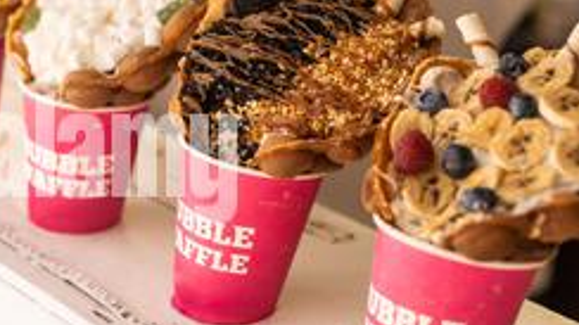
In real life, the banana slice at (523, 145) is about 0.031 m long.
The banana slice at (523, 145) is at a depth of 1.075 m.
